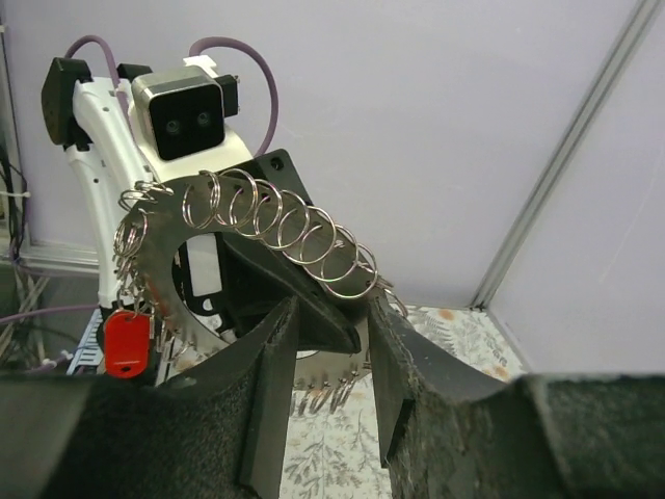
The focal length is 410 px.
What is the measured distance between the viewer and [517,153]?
0.85 m

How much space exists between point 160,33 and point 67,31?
0.437 feet

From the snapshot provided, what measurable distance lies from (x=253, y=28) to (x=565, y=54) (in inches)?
22.65

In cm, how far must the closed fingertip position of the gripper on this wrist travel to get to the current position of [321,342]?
4.5

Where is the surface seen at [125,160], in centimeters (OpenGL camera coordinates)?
(-19.6, 8.7, -37.5)

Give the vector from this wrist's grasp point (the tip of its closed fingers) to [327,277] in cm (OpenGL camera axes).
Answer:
(-0.3, 0.9, -1.4)

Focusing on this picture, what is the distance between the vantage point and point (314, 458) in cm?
56.0

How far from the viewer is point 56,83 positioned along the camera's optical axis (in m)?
0.41

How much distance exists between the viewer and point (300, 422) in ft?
1.98

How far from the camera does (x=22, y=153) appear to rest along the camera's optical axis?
684mm

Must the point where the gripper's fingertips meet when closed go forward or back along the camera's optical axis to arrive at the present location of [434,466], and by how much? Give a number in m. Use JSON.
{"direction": "back", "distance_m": 0.090}

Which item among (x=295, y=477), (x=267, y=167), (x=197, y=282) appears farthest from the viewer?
(x=295, y=477)

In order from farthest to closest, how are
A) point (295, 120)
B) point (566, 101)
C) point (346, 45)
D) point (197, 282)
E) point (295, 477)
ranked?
point (566, 101) > point (295, 120) > point (346, 45) > point (295, 477) > point (197, 282)

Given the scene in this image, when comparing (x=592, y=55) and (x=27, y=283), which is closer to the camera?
(x=27, y=283)

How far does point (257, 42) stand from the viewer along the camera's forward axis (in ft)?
2.16

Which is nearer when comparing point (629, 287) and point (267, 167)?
point (267, 167)

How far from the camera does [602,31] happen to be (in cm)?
74.4

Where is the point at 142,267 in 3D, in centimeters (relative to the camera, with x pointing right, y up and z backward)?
(-8.9, -0.6, -18.6)

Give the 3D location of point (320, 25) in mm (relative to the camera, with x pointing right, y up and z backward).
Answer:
(-26, 375, -661)

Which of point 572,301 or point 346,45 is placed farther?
point 572,301

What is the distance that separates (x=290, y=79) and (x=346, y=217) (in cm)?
29.8

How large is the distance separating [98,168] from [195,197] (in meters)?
0.37

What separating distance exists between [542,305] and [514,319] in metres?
0.10

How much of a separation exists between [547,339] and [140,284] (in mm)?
874

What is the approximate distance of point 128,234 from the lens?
182mm

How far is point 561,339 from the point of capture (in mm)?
823

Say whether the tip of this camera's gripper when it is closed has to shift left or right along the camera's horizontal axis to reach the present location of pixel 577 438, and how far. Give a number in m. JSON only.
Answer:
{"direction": "right", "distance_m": 0.019}
